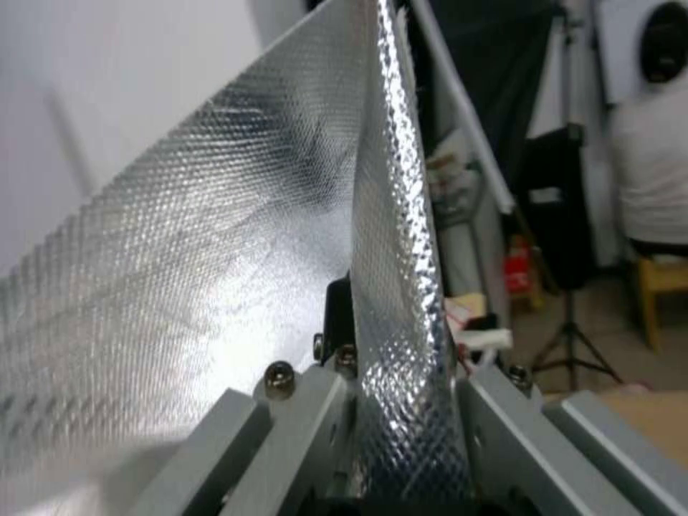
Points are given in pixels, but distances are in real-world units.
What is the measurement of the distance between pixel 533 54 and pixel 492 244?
1.14m

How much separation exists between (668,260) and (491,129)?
1.16 metres

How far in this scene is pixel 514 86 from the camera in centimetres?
106.6

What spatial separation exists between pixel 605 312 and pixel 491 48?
172.6cm

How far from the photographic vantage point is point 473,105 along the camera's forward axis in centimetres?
107.8

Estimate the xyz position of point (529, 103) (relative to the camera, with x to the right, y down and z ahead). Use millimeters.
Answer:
(566, -360, 1065)

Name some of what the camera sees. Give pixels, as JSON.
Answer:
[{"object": "foil wall", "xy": [394, 288]}]

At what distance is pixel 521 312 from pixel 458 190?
41.40 inches

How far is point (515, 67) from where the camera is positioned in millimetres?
1060

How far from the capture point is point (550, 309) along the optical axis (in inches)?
91.75

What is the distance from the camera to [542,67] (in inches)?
41.29

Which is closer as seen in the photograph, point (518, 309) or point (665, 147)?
point (665, 147)

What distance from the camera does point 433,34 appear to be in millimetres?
924

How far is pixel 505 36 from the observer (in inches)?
41.41

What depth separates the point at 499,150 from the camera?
1.09 m

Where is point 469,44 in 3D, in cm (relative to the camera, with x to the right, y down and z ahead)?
(37.5, -48.9, 105.0)
